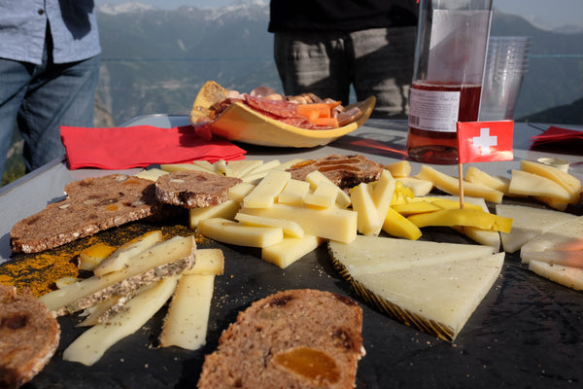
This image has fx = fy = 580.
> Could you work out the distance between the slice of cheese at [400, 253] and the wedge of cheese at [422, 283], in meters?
0.027 m
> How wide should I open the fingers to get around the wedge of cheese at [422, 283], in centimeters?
4.0 cm
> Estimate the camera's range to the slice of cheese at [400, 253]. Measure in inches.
11.5 in
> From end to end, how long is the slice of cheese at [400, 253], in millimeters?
82 mm
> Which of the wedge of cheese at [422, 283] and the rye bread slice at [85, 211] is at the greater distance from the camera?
The rye bread slice
